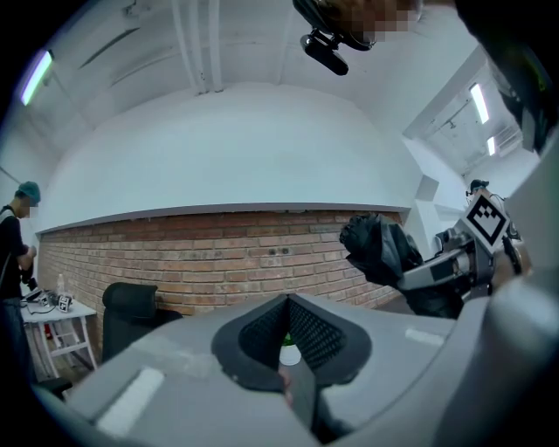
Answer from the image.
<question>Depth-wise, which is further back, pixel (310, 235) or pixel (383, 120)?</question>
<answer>pixel (383, 120)</answer>
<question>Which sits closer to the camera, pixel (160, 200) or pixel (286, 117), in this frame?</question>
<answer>pixel (160, 200)</answer>
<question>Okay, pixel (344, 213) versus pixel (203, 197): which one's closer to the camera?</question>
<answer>pixel (203, 197)</answer>
